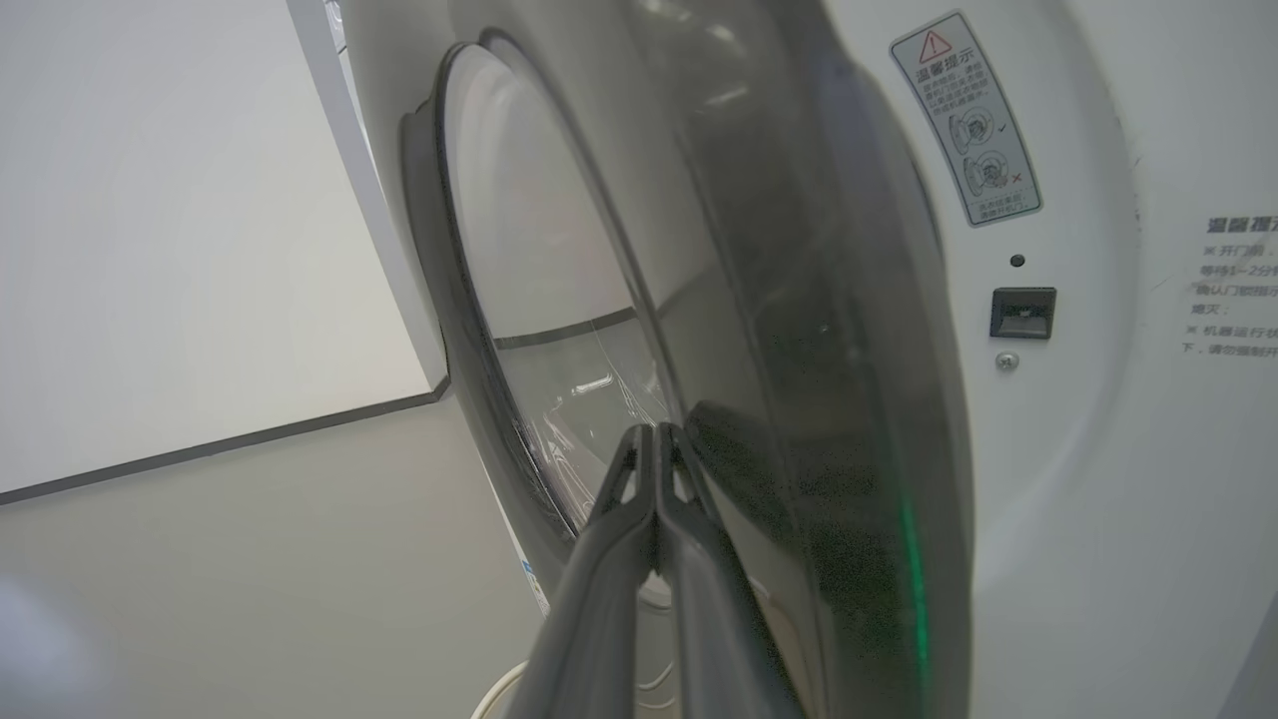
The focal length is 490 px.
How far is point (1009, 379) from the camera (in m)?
0.177
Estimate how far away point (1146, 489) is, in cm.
15.1
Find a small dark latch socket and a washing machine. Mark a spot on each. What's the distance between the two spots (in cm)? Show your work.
Small dark latch socket: at (1022, 312), depth ≈ 16.6 cm
Washing machine: at (1098, 448), depth ≈ 16.3 cm
Offset in the image plane ≈ 5.4 cm
Depth offset = 16.6 − 16.3 = 0.3 cm
Total distance = √(offset in the image plane² + depth offset²) = √(5.4² + 0.3²) = 5.4 cm
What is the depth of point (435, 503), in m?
0.884
